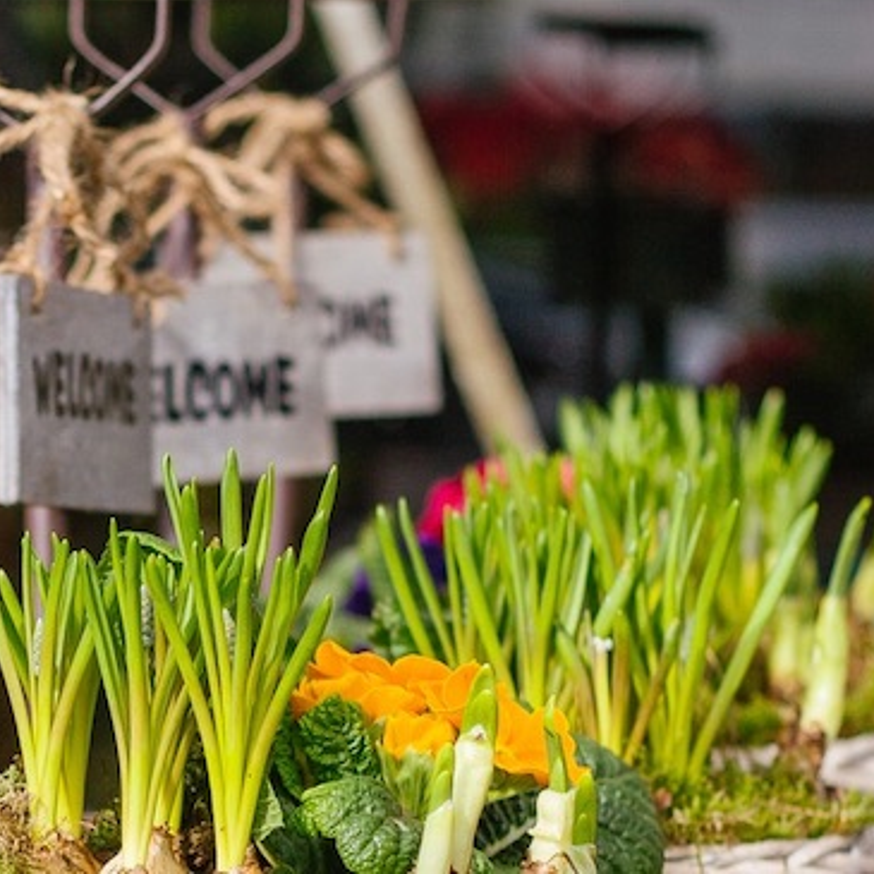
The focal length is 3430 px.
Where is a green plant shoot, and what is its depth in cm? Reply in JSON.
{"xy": [44, 674], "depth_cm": 125.1}
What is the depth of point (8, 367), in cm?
143.7
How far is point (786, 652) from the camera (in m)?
1.681
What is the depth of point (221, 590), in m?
1.260
